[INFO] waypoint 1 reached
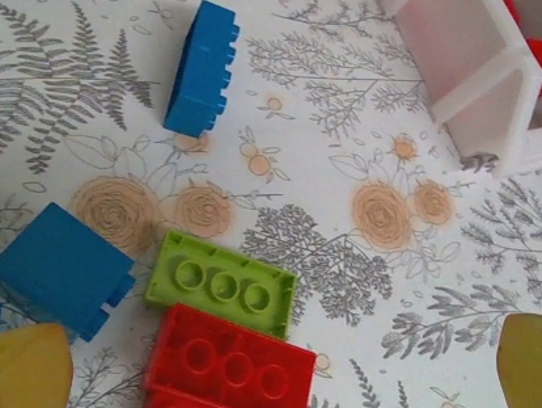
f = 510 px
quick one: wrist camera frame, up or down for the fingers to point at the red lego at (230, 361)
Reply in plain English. Down, in the camera frame.
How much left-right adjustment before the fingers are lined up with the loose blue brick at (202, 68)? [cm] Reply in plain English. It's 3.7 centimeters to the left.
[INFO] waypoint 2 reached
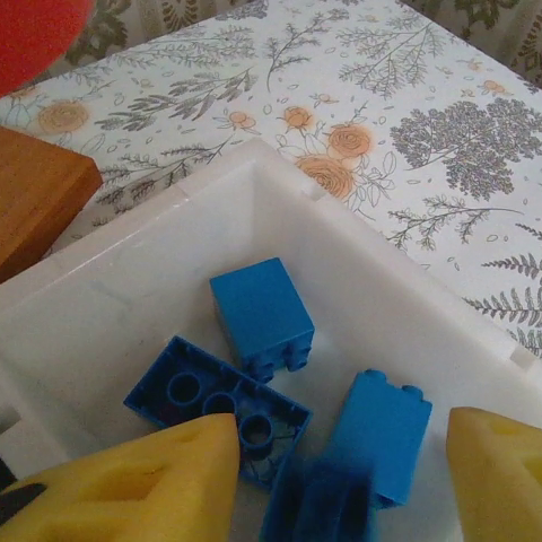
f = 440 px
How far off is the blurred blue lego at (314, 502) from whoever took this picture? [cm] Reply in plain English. I'd say 13.9 centimeters.
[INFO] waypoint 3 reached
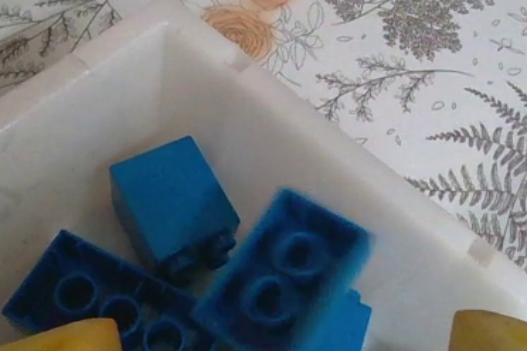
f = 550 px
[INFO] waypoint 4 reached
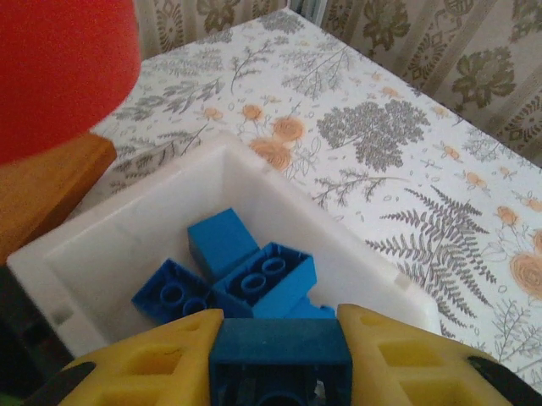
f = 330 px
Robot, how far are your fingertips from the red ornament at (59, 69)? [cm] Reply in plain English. Around 7.9 centimeters, I'd say.
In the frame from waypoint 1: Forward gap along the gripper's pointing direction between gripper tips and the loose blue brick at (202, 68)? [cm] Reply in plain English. Looks like 17.0 centimeters.
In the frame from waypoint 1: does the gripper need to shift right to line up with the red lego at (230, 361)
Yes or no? no
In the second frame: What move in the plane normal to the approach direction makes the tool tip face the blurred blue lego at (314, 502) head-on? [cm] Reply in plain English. Approximately 0.8 centimeters to the left and 5.5 centimeters down.
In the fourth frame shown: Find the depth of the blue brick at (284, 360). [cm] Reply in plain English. Approximately 7.4 centimeters.
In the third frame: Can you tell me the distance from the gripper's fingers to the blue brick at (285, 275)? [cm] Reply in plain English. It measures 5.3 centimeters.
